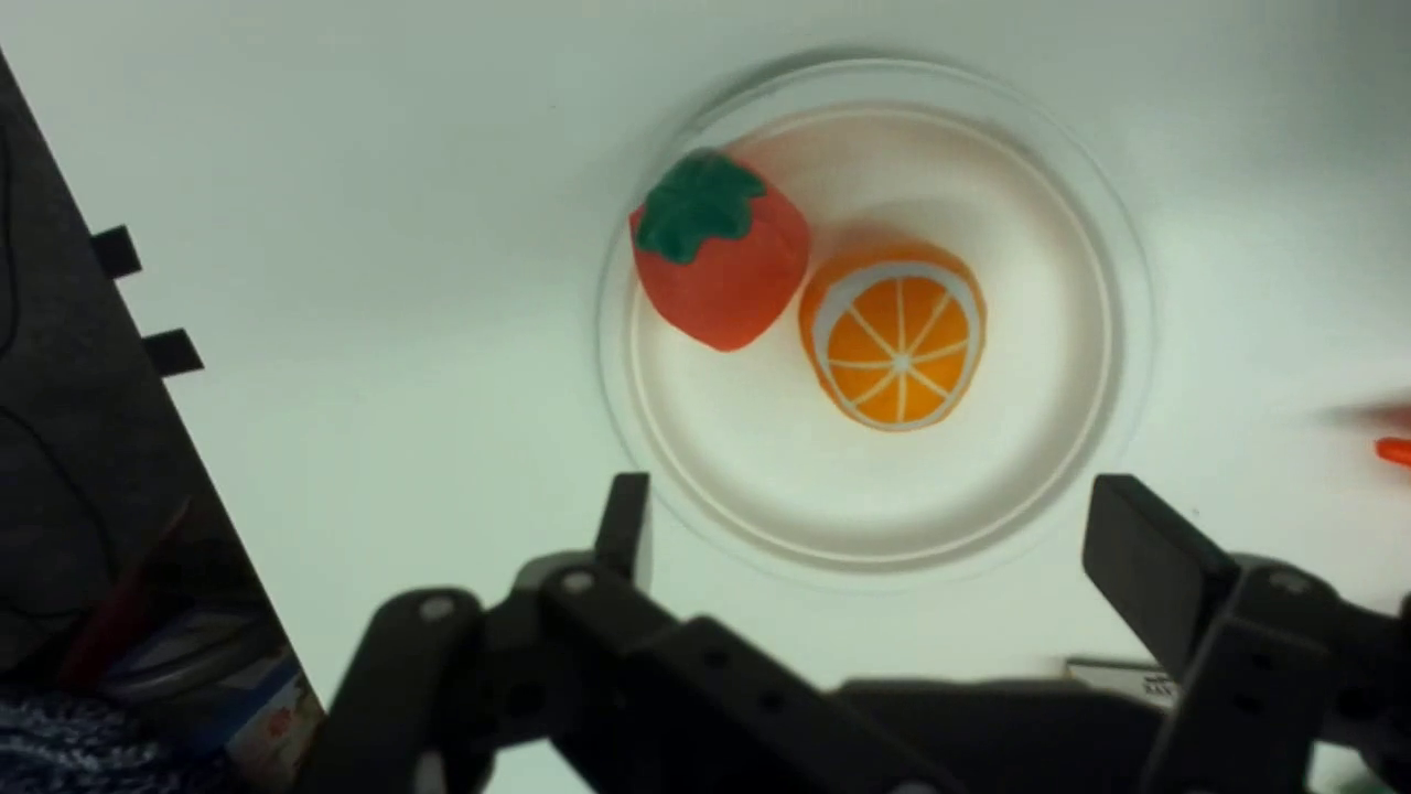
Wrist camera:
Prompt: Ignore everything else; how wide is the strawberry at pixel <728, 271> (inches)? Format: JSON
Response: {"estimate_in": 2.0}

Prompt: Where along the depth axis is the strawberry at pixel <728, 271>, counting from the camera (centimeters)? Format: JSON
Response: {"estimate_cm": 22.8}

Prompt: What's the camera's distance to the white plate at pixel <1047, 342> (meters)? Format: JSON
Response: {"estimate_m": 0.261}

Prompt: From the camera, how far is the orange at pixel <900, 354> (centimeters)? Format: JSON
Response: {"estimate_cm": 22.7}

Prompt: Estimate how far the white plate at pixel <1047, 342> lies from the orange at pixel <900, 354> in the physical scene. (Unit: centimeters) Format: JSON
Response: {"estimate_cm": 6.5}

